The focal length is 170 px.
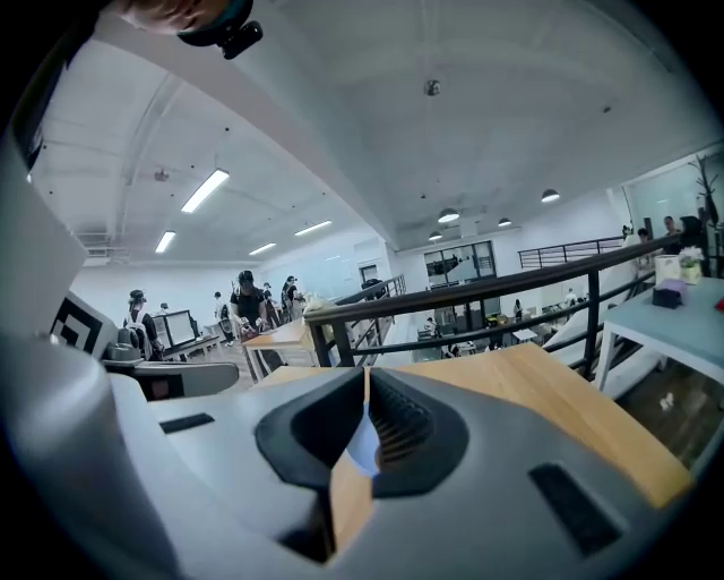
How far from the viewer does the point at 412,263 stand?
686.9 cm

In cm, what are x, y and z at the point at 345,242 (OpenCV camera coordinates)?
(-70.5, -132.3, 528.1)

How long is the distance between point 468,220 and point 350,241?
4.448m

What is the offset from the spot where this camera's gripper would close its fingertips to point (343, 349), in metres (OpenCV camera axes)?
(-0.120, 0.285, 0.741)

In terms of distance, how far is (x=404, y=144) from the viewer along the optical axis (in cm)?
268.7

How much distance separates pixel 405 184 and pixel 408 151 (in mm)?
1189

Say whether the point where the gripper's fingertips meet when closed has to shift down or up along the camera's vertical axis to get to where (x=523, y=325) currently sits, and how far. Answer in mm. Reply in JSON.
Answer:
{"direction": "down", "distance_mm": 136}

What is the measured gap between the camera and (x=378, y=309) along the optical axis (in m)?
0.754

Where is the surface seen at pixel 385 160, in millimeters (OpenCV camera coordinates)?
(367, -2633, 3127)

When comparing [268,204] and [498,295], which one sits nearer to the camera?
[498,295]

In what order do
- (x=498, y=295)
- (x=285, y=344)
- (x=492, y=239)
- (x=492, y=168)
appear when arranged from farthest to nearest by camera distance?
1. (x=492, y=239)
2. (x=492, y=168)
3. (x=285, y=344)
4. (x=498, y=295)

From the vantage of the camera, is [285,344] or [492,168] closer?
[285,344]

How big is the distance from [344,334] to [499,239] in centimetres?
759.3

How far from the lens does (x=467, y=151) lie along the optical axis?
2.815 m

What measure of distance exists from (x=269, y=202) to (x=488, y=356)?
5.196 metres

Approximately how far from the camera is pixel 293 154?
1.034m

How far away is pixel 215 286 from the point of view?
14.264 ft

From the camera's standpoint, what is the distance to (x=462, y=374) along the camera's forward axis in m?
0.482

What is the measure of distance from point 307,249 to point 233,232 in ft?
8.727

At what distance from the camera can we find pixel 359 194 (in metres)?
1.950

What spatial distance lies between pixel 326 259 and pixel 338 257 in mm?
431

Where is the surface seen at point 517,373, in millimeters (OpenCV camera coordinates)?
(458, 272, 385)

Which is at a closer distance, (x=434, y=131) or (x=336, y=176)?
(x=336, y=176)

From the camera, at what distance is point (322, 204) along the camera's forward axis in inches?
182.49

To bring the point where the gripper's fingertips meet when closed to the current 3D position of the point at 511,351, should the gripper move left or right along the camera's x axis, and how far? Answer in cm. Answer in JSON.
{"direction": "right", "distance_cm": 54.3}

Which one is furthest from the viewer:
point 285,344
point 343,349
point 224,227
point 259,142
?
point 224,227

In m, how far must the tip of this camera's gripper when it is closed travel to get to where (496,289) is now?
0.743
